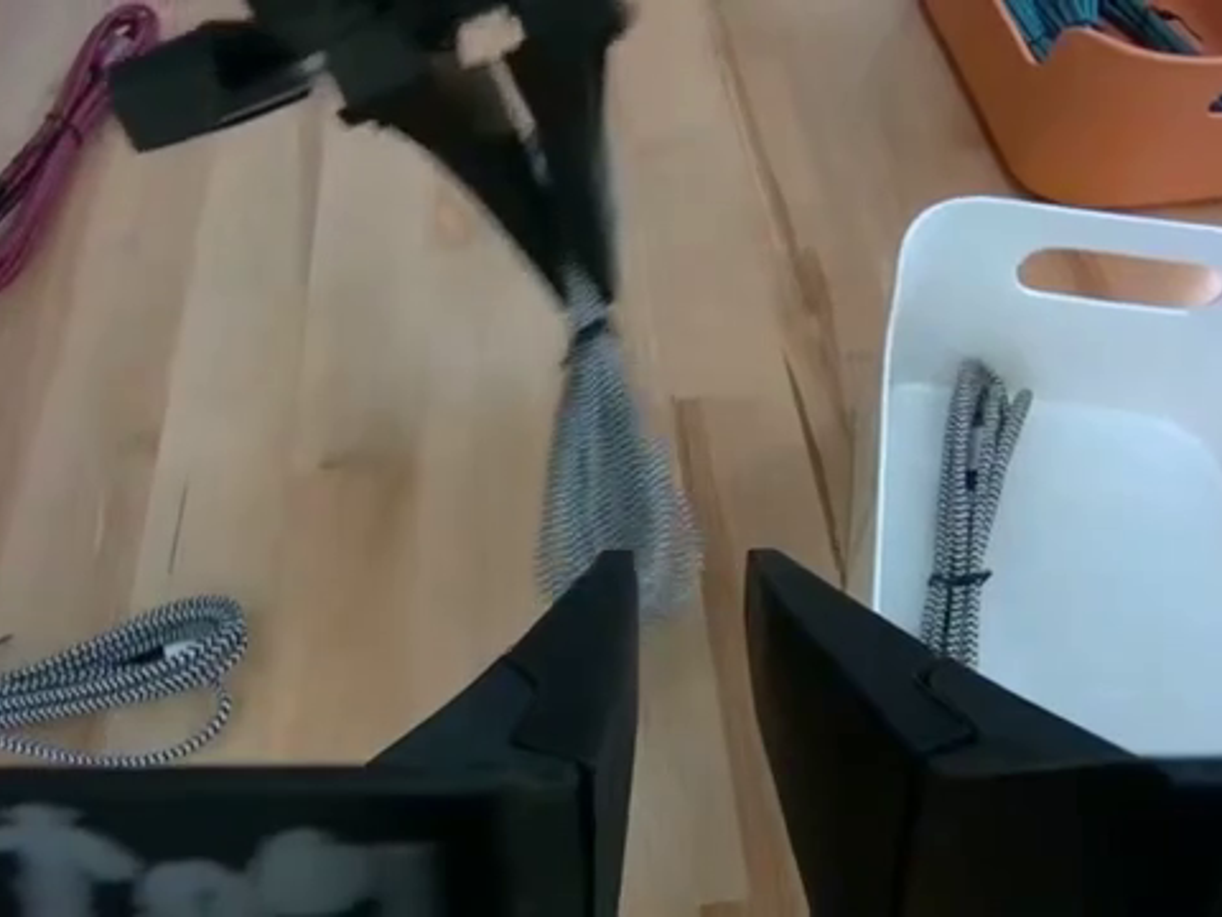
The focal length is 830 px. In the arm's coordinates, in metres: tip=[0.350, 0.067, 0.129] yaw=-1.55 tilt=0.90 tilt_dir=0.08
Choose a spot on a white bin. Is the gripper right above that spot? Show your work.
White bin: pixel (1213, 620)
Spot straight below the gripper: (702, 781)
Error right in the image: about 0.153 m
Error up in the image: about 0.045 m
Image right, in the arm's axes = (cos(yaw), sin(yaw)) = (cos(-1.55), sin(-1.55)) = (0.021, -1.000)
Image up, in the arm's axes = (-sin(yaw), cos(yaw)) = (1.000, 0.021)
Move = error right * image right + error up * image up = 0.153 * (0.021, -1.000) + 0.045 * (1.000, 0.021) = (0.048, -0.152) m
New position = tip + move = (0.350, 0.067) + (0.048, -0.152) = (0.398, -0.085) m
Distance to move = sqrt(0.048^2 + (-0.152)^2) = 0.159 m
Lined up (within 0.02 m)? 0.159 >= 0.02, so no
